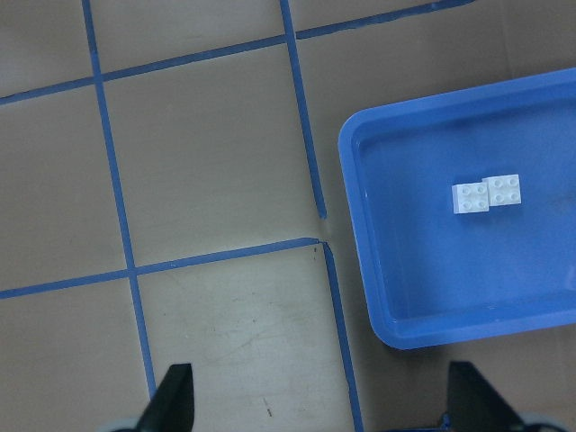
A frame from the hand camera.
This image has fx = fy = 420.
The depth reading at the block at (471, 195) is 45.8 centimetres.
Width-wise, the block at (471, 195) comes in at 3.8 centimetres.
